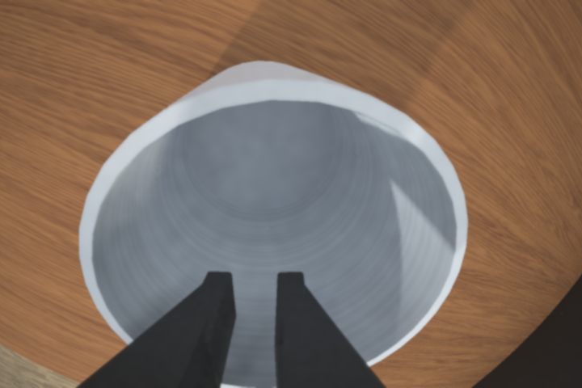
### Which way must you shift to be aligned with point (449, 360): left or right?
Right

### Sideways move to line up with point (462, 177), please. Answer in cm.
Right by 13.6 cm

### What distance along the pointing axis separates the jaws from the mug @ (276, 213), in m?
0.081 m

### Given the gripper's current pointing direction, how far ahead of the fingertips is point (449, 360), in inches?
6.9 in

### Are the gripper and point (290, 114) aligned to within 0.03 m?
No

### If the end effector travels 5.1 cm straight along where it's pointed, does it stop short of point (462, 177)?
Yes

